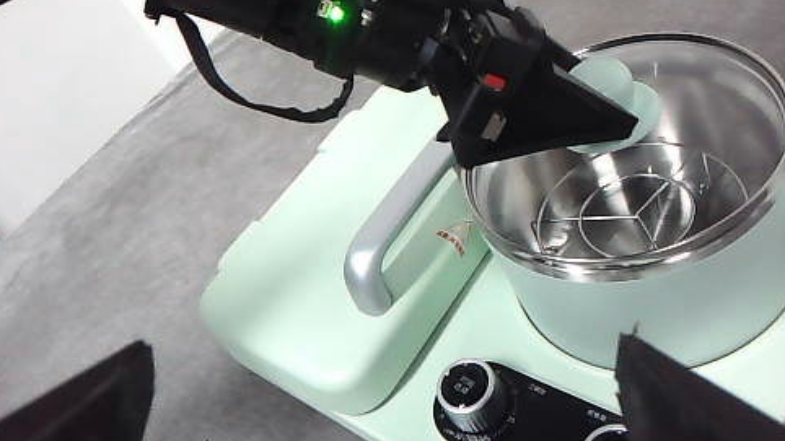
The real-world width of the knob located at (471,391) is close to 32 mm.
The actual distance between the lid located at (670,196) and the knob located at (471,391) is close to 147 mm.
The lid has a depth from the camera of 388 mm.
